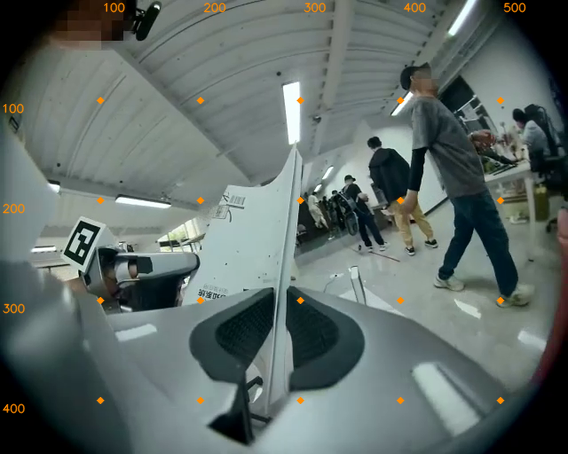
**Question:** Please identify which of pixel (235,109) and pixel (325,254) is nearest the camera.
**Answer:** pixel (235,109)

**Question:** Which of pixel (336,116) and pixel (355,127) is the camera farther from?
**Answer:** pixel (355,127)

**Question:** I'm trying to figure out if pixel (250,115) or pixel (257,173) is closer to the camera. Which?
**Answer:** pixel (250,115)

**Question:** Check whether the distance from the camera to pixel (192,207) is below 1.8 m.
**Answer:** No

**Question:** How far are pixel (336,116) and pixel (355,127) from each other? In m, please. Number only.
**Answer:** 1.00

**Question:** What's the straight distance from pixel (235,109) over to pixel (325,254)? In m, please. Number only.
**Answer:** 3.49

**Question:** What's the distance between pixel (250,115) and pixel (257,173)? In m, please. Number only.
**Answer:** 1.96

